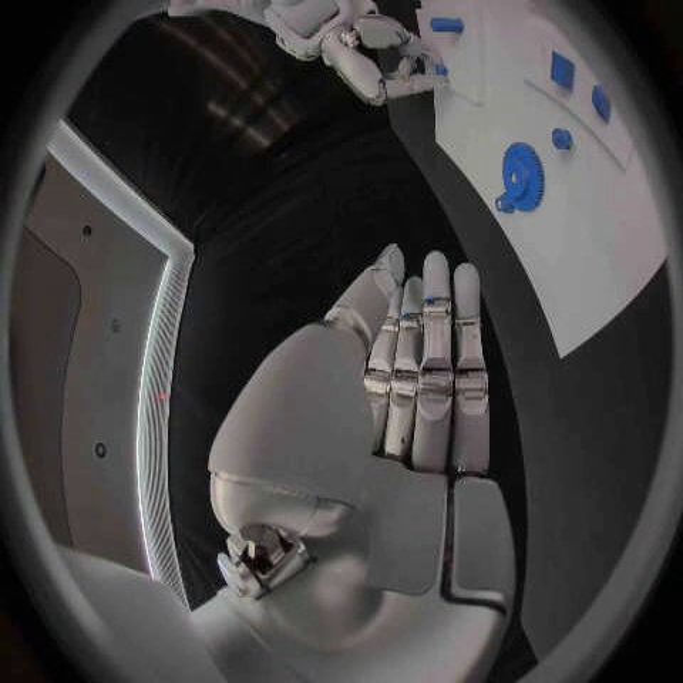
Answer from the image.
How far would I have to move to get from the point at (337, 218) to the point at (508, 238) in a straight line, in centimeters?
87.7 cm.
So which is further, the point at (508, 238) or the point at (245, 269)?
The point at (245, 269).
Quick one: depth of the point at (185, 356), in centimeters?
107.7 cm.
